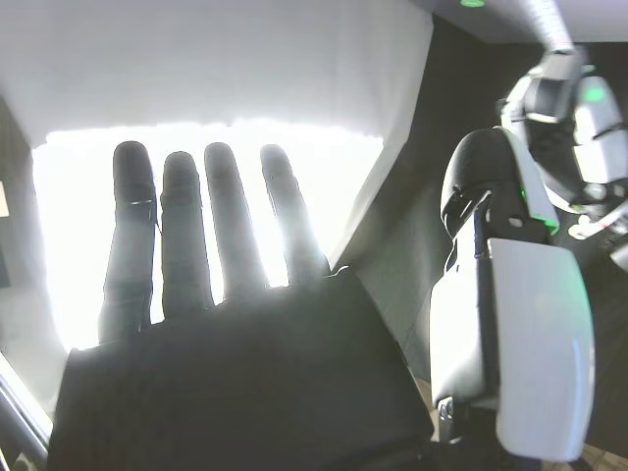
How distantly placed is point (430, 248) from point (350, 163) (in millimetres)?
391

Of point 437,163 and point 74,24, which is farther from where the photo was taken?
point 437,163

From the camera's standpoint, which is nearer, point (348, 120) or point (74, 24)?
point (74, 24)

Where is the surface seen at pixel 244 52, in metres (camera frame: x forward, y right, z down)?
(0.364, -0.084, -0.239)

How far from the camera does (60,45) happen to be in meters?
0.269

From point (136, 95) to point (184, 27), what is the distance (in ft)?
0.290

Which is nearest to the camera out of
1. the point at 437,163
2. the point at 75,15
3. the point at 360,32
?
the point at 75,15

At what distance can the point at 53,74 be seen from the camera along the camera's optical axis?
0.276m

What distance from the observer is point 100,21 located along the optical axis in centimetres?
27.9

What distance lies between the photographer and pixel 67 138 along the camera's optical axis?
0.308 m

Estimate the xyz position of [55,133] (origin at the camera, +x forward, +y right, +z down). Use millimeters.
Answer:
(300, -262, -120)

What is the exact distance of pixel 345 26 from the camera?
0.422 meters

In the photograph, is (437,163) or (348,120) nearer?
(348,120)

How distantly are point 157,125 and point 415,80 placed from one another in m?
0.453

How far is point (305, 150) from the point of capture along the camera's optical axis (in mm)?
496

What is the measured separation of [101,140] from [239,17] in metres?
0.207

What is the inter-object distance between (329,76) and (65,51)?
1.030 feet

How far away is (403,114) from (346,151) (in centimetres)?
14.4

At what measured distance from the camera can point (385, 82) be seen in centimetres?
51.8

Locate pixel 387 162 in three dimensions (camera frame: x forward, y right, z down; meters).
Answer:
(0.663, 0.152, -0.193)

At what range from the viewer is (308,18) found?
1.268ft

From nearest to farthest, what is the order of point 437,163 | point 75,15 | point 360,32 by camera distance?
point 75,15 < point 360,32 < point 437,163

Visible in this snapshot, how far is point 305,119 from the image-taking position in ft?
1.513
